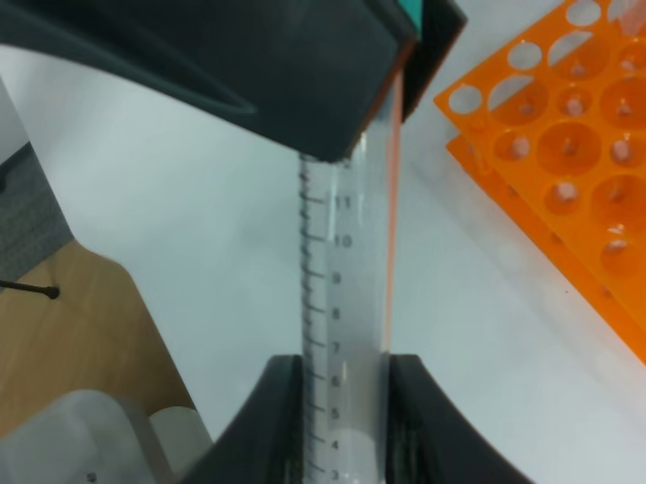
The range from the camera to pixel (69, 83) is 47.5 cm.
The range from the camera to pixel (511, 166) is 28.5 cm.
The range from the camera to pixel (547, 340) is 31.8 cm.
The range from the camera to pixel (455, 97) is 33.6 cm.
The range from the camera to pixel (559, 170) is 28.4 cm.
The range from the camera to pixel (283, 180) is 39.3 cm.
